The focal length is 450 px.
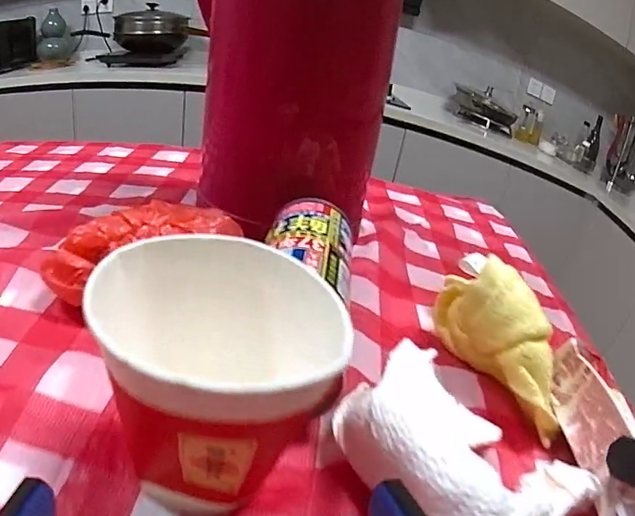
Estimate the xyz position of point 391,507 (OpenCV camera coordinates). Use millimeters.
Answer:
(21, 59, 95)

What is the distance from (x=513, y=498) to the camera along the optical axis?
0.415 ft

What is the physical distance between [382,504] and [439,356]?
0.506 ft

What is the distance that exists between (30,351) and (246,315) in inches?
4.66

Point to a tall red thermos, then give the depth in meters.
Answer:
[293,43], 0.250 meters

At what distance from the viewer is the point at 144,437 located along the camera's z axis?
0.358 ft

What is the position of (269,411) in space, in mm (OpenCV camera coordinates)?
(-11, 35, 98)

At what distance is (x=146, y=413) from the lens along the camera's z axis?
99 millimetres

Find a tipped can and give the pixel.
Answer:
(311, 247)

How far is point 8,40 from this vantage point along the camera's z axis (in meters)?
1.46

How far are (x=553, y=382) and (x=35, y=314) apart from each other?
11.12 inches

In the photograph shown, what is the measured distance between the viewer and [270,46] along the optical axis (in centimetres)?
25.1

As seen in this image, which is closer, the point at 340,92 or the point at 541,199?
the point at 340,92

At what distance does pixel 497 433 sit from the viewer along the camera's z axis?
180 millimetres

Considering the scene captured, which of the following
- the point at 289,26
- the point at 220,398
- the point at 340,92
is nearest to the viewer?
the point at 220,398

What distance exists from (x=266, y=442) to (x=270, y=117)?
0.21 m

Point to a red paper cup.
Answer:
(213,377)

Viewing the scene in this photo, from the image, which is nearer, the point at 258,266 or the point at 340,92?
the point at 258,266

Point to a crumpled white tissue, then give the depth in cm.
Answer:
(446, 457), 13.3 cm

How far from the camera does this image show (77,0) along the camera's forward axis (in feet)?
5.39

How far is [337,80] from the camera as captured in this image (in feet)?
0.88
